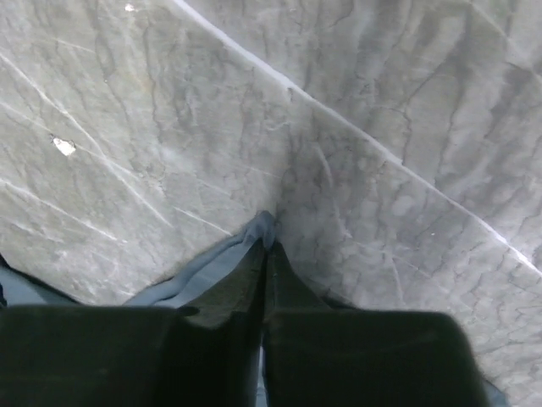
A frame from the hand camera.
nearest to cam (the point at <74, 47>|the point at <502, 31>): the point at <502, 31>
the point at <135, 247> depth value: 175 mm
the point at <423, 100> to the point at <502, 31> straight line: 22 mm
